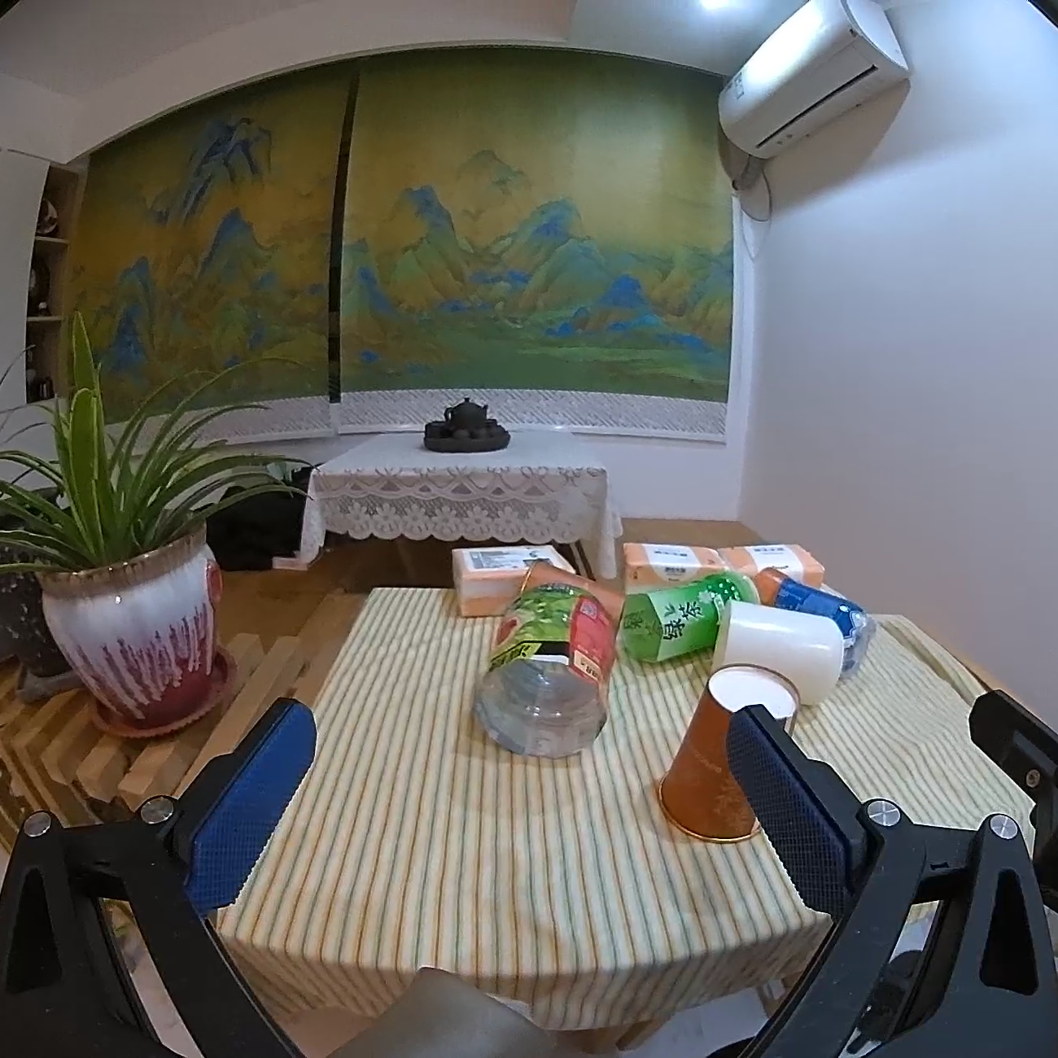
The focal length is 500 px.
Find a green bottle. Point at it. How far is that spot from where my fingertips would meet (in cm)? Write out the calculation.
Where the fingertips would meet: pixel (520, 683), depth ≈ 13.1 cm
Green bottle: pixel (671, 622), depth ≈ 38.7 cm
Forward = object depth − fingertip depth = 38.7 − 13.1 = 25.6 cm
Right of the fingertips ≈ 12.0 cm
Down from the fingertips ≈ 2.1 cm
Distance = √(forward² + right² + down²) = √(25.6² + 12.0² + 2.1²) = 28.4 cm
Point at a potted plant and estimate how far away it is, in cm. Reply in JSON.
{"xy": [133, 608], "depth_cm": 25.9}
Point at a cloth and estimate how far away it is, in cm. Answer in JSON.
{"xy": [548, 883], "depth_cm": 21.5}
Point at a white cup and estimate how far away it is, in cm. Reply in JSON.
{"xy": [802, 648], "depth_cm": 32.3}
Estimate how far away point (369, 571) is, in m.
1.368
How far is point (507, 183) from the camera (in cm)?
145.7
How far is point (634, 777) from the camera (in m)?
0.288
